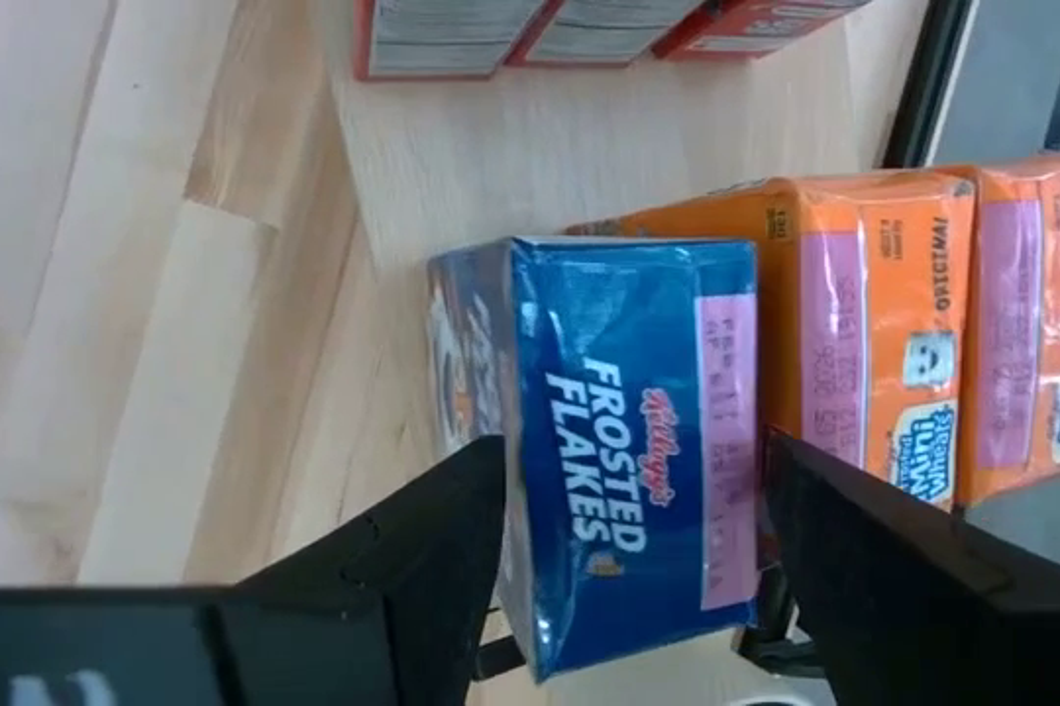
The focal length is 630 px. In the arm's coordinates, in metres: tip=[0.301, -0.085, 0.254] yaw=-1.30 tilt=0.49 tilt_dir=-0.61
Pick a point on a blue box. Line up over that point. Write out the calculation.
Blue box: pixel (593, 330)
Going straight down, the gripper lands at: (637, 464)
Offset right in the image: about -0.012 m
Offset up in the image: about 0.023 m
Image right, in the arm's axes = (cos(yaw), sin(yaw)) = (cos(-1.30), sin(-1.30)) = (0.267, -0.964)
Image up, in the arm's axes = (-sin(yaw), cos(yaw)) = (0.964, 0.267)
Move = offset right * image right + offset up * image up = -0.012 * (0.267, -0.964) + 0.023 * (0.964, 0.267) = (0.019, 0.018) m
New position = tip + move = (0.301, -0.085) + (0.019, 0.018) = (0.320, -0.067) m
Length of the move = sqrt(0.019^2 + 0.018^2) = 0.026 m
Already lined up (within 0.02 m)? 0.026 >= 0.02, so no
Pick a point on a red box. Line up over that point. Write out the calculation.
Red box: pixel (762, 30)
Going straight down, the gripper lands at: (637, 464)
Offset right in the image: about 0.080 m
Offset up in the image: about 0.115 m
Image right, in the arm's axes = (cos(yaw), sin(yaw)) = (cos(-1.30), sin(-1.30)) = (0.267, -0.964)
Image up, in the arm's axes = (-sin(yaw), cos(yaw)) = (0.964, 0.267)
Move = offset right * image right + offset up * image up = 0.080 * (0.267, -0.964) + 0.115 * (0.964, 0.267) = (0.132, -0.046) m
New position = tip + move = (0.301, -0.085) + (0.132, -0.046) = (0.433, -0.131) m
Length of the move = sqrt(0.132^2 + (-0.046)^2) = 0.140 m
Already lined up (within 0.02 m)? 0.140 >= 0.02, so no
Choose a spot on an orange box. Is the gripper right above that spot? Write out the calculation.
Orange box: pixel (1033, 434)
Going straight down, the gripper lands at: (637, 464)
Offset right in the image: about 0.076 m
Offset up in the image: about 0.003 m
Image right, in the arm's axes = (cos(yaw), sin(yaw)) = (cos(-1.30), sin(-1.30)) = (0.267, -0.964)
Image up, in the arm's axes = (-sin(yaw), cos(yaw)) = (0.964, 0.267)
Move = offset right * image right + offset up * image up = 0.076 * (0.267, -0.964) + 0.003 * (0.964, 0.267) = (0.023, -0.072) m
New position = tip + move = (0.301, -0.085) + (0.023, -0.072) = (0.324, -0.157) m
Length of the move = sqrt(0.023^2 + (-0.072)^2) = 0.076 m
Lined up (within 0.02 m)? 0.076 >= 0.02, so no
